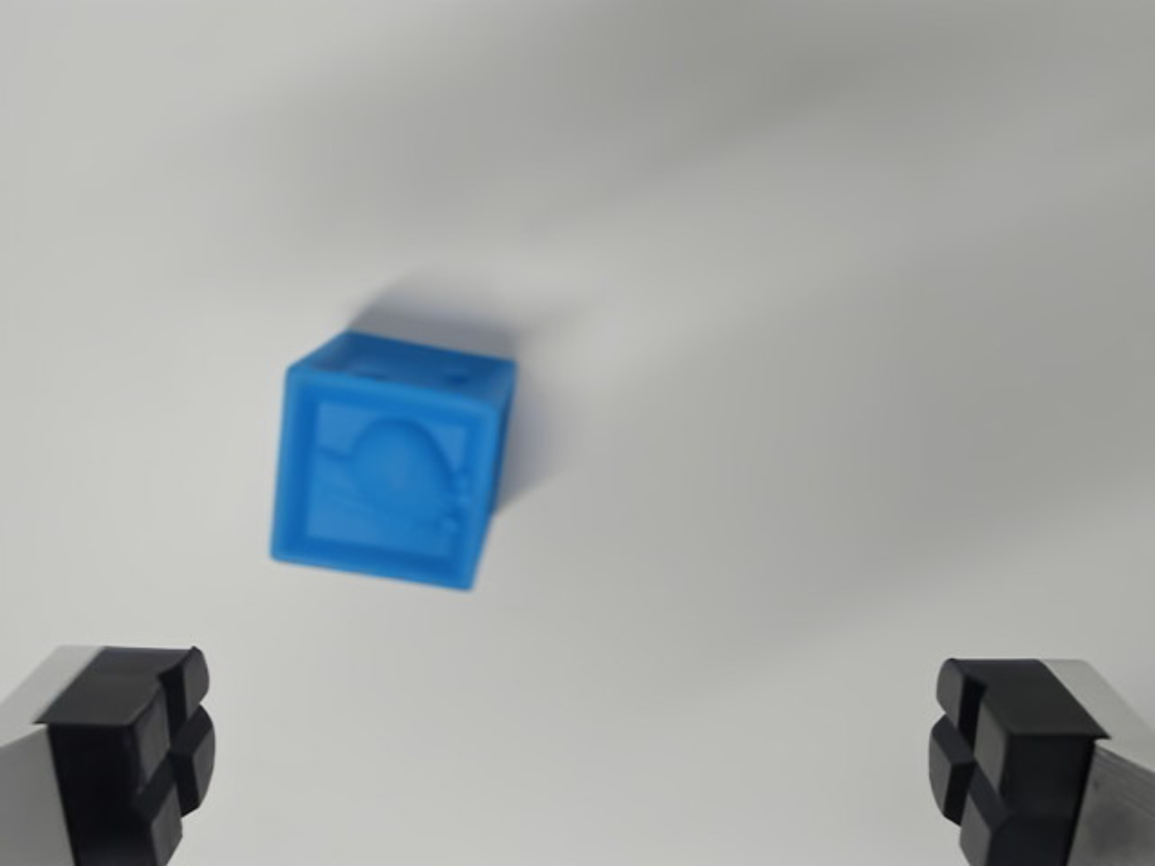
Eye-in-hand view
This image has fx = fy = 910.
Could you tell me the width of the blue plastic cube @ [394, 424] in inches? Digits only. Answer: 2.2
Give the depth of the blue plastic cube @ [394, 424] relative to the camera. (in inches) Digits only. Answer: 9.2
